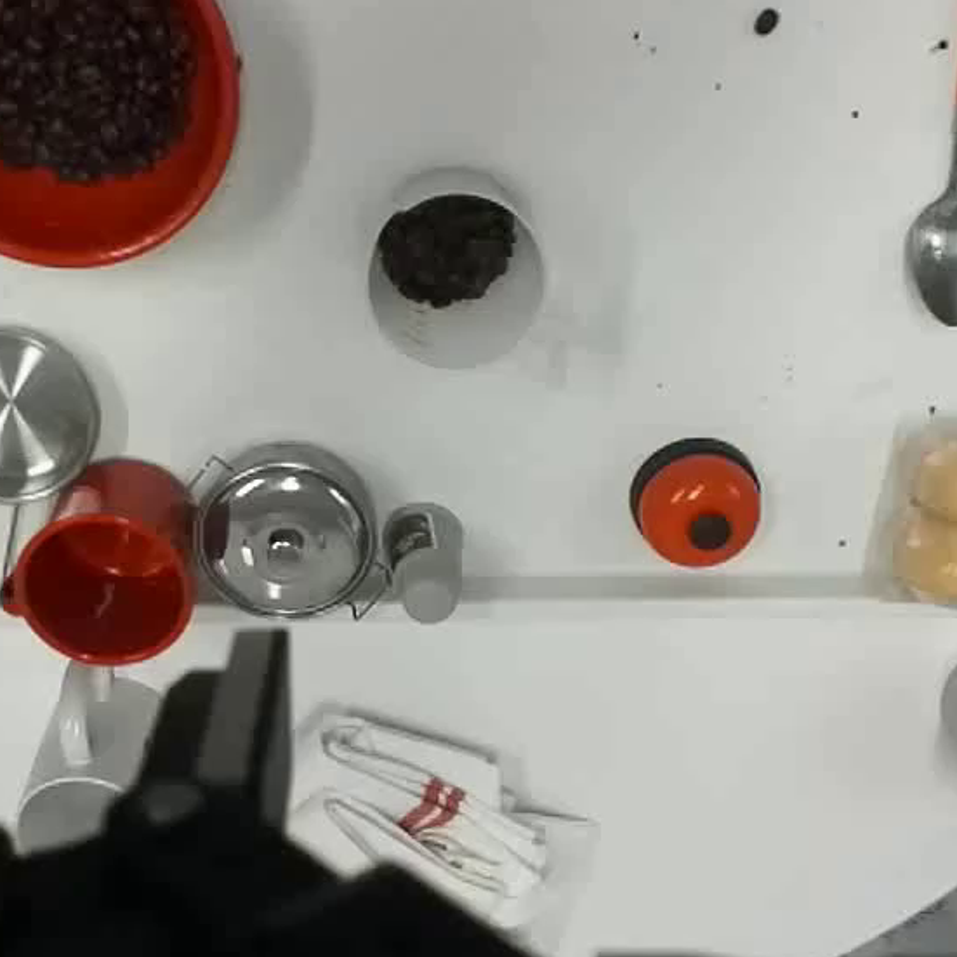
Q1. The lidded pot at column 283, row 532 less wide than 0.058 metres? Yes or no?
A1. No

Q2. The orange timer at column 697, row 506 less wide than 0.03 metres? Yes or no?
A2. No

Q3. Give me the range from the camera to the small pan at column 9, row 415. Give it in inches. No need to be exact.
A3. 27 inches from the camera.

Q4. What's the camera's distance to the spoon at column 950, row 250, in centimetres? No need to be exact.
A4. Somewhere near 64 centimetres.

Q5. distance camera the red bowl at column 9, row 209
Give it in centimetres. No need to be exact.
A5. Maybe 63 centimetres.

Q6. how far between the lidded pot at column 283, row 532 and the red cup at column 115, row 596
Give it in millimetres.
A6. 105 millimetres

